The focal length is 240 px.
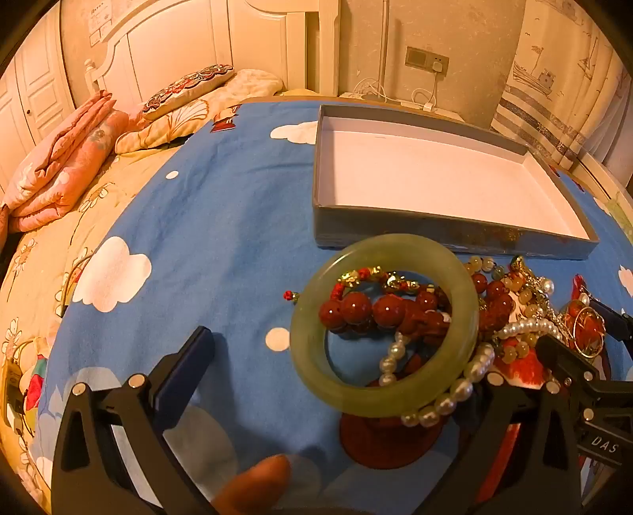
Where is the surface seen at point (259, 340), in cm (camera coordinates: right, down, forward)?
(-2.8, 3.9, 11.3)

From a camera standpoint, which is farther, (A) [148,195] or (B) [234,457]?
(A) [148,195]

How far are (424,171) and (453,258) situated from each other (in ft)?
0.457

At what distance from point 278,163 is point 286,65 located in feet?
2.930

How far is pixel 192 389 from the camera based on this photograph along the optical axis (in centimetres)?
8.0

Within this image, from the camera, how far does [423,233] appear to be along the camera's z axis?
13.0cm

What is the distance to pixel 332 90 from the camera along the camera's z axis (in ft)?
2.634

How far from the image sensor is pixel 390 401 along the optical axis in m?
0.072

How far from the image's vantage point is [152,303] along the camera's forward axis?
4.76 inches

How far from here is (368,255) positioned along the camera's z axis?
0.110m

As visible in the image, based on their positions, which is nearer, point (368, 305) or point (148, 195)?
point (368, 305)

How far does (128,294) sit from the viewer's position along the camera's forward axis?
12.3 cm

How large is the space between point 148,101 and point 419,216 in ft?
3.228

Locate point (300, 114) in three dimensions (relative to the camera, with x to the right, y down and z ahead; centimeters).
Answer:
(-2.0, -18.6, 27.0)

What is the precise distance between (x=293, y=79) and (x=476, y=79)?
772 mm

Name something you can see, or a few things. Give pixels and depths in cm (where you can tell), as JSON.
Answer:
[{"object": "pearl strand", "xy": [455, 392]}, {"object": "shallow grey box", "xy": [447, 230], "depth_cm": 12.6}, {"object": "green jade bangle", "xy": [384, 325]}]

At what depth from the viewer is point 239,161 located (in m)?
0.204
